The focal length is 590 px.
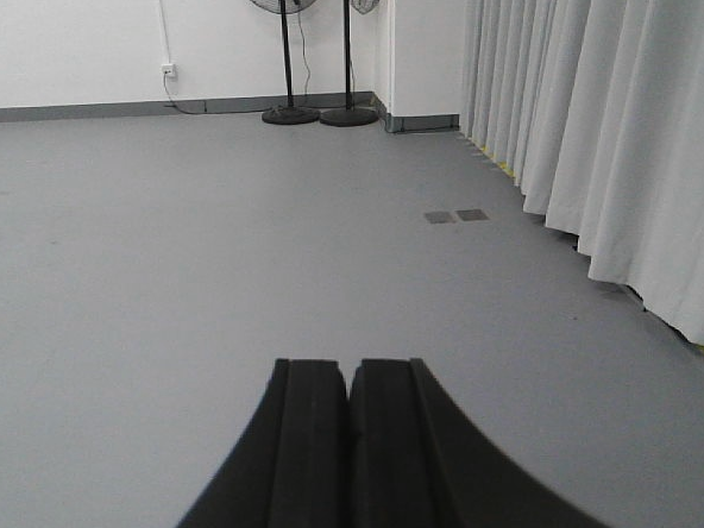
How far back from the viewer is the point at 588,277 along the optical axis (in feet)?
6.565

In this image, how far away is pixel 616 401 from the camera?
1.459 metres

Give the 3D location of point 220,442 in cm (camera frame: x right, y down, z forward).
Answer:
(-30.0, 40.9, 136.3)

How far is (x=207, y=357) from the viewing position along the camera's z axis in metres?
1.652

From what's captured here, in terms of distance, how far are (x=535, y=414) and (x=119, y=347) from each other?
1.143 metres

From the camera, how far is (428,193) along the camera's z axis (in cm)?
272.6

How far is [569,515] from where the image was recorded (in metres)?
0.084

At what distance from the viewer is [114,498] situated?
4.049 ft

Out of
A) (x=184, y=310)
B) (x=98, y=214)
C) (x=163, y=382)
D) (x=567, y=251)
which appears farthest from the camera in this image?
(x=98, y=214)

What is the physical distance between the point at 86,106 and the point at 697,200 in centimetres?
385.1

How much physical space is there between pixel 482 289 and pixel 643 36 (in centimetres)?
86.4

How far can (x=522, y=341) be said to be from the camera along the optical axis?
1683mm

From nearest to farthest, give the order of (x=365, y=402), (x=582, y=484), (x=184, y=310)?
(x=365, y=402), (x=582, y=484), (x=184, y=310)

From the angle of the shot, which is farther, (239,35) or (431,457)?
(239,35)

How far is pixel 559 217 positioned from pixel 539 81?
0.611 meters

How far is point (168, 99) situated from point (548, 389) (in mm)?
3498

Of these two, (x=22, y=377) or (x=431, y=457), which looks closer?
(x=431, y=457)

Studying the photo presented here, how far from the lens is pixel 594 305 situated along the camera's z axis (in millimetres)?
1852

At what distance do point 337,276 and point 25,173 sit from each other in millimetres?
2024

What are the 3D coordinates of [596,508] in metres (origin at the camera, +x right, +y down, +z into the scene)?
(0.474, 0.474, 1.172)

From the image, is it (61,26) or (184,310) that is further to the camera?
(61,26)

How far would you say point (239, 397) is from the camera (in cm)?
149.9

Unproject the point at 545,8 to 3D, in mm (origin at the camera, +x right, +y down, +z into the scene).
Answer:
(758, -1004, 2303)
